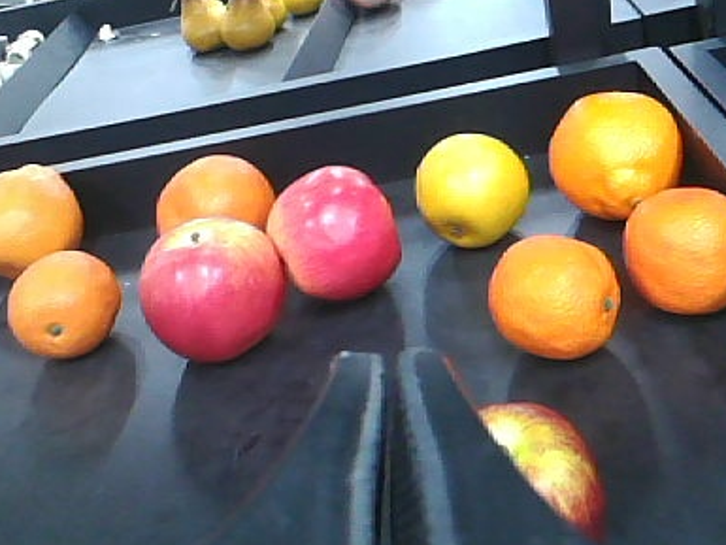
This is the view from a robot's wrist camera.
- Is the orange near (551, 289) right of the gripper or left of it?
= right
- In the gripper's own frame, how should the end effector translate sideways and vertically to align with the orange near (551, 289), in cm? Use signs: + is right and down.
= [10, 17]
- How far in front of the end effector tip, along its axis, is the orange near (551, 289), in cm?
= 36
